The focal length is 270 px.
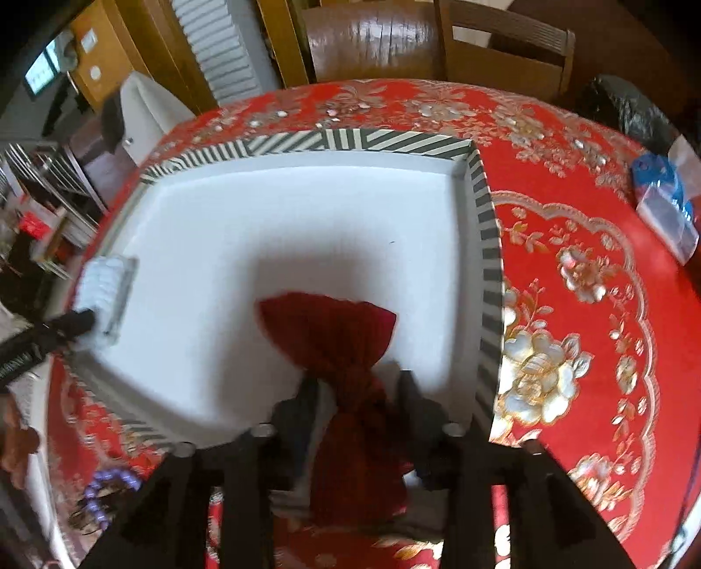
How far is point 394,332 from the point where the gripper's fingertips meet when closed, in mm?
34

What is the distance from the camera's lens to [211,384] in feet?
0.462

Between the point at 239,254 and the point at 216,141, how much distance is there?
22.0 centimetres

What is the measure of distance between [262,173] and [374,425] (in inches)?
8.37

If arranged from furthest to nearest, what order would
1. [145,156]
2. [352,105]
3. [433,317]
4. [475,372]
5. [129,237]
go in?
1. [145,156]
2. [352,105]
3. [129,237]
4. [433,317]
5. [475,372]

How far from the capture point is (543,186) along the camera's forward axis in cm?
17.2

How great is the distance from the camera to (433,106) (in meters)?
0.233

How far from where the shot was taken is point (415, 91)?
0.832 feet

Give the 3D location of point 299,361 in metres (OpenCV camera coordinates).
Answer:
(-0.026, 0.025, 0.128)

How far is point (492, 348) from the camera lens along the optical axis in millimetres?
105

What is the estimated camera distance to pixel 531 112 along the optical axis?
226 mm

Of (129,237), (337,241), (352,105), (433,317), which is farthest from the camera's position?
(352,105)

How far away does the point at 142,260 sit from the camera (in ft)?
0.633

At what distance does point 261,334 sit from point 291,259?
1.98 inches

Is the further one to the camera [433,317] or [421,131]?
[421,131]

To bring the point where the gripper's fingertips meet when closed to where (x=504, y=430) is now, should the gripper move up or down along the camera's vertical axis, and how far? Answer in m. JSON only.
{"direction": "down", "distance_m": 0.026}

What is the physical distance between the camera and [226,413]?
13.3 cm

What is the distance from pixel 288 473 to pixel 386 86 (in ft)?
1.316

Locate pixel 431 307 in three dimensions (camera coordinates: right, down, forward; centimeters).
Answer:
(4.2, -0.2, 14.2)

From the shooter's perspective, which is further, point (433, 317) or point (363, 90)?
point (363, 90)

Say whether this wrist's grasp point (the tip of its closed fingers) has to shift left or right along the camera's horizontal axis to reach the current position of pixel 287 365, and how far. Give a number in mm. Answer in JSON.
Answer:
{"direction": "left", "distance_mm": 36}

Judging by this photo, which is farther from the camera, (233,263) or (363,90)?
(363,90)

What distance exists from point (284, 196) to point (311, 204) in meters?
0.026

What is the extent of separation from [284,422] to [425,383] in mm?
74

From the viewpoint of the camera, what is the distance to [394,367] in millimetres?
133

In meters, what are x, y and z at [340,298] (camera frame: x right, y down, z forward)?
(-0.007, -0.007, 0.151)

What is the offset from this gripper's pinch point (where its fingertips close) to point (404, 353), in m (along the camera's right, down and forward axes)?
(0.025, -0.015, 0.006)
